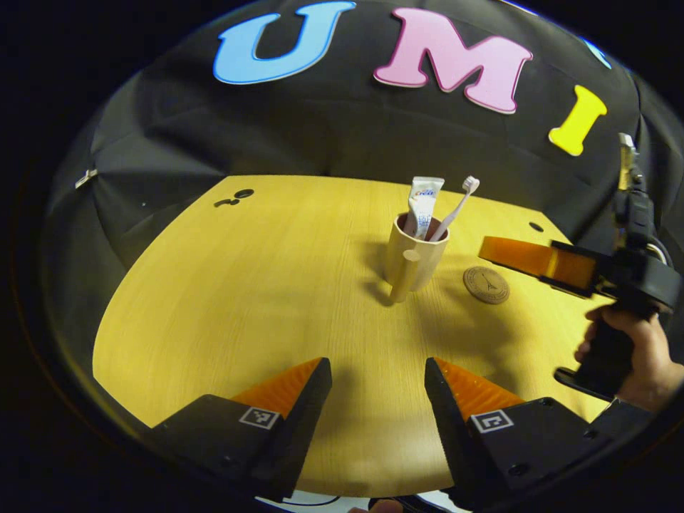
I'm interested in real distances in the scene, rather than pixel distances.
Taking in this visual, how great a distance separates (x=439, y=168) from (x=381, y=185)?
16.8 cm

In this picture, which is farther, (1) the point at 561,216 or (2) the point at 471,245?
(1) the point at 561,216

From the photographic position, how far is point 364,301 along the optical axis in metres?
0.306

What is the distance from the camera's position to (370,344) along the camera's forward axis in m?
0.255

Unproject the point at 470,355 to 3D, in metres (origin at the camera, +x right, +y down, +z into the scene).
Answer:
(0.161, 0.147, 0.235)

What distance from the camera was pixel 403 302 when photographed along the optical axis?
306 mm

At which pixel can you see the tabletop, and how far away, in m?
[248,286], 0.319 m

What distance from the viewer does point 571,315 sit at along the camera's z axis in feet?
0.845

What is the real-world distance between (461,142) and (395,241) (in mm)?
401

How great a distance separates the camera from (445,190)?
57.7cm

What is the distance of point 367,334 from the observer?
0.873ft

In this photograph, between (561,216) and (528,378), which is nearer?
(528,378)

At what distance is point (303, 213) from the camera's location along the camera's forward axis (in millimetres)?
471

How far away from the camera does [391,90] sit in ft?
1.207

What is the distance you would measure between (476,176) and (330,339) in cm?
58.8

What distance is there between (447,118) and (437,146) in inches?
3.57

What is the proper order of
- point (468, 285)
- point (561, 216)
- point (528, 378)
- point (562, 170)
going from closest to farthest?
1. point (528, 378)
2. point (468, 285)
3. point (562, 170)
4. point (561, 216)

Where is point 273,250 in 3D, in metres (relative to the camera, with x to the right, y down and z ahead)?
(-0.119, -0.012, 0.381)
